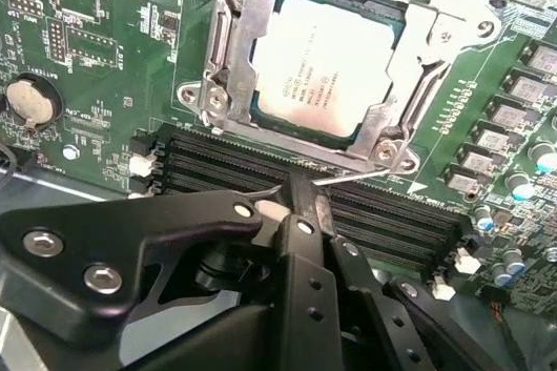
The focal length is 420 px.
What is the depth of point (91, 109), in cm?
18.3
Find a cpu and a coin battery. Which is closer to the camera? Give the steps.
Cpu: at (326, 67), depth: about 14.7 cm
Coin battery: at (34, 99), depth: about 17.7 cm
Comparison: 14.7 < 17.7
Closer: cpu
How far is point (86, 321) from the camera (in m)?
0.07
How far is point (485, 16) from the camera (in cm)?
13.5
